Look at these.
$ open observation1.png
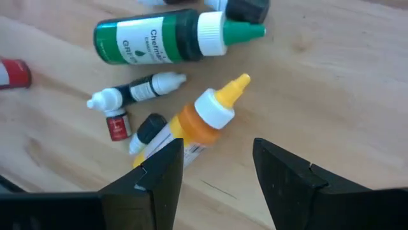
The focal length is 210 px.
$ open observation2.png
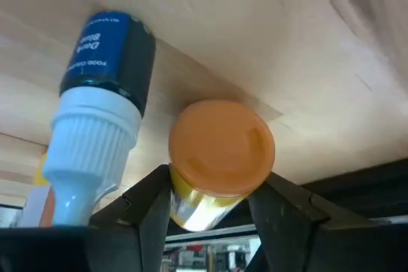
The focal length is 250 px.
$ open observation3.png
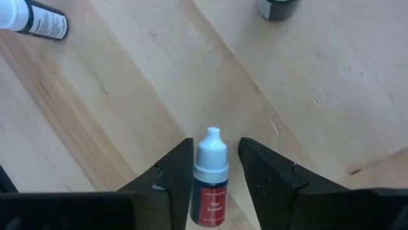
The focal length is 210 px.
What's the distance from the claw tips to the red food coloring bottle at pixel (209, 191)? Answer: About 2.6 centimeters.
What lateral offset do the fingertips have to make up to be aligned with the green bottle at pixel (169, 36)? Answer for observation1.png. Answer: Around 3.2 centimeters to the left.
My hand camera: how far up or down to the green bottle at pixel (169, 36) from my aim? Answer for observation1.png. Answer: Approximately 5.6 centimeters up.
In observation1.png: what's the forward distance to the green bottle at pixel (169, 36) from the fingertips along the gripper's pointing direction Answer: Still 4.3 centimeters.
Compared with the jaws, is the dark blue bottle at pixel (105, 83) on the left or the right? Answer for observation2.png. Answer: The dark blue bottle at pixel (105, 83)? left.
